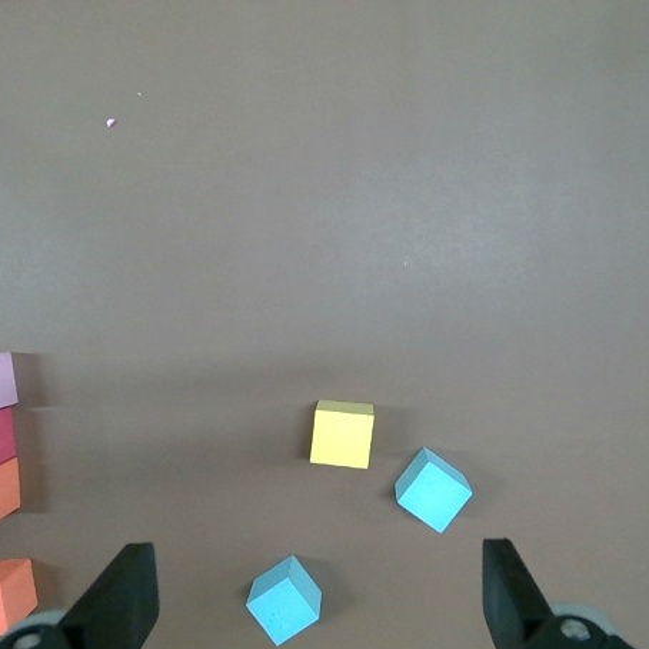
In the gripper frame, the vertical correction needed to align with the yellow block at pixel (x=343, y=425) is 3 in down.
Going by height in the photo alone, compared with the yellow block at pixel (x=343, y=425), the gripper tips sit lower.
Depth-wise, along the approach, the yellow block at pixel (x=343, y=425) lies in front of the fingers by 17 in.
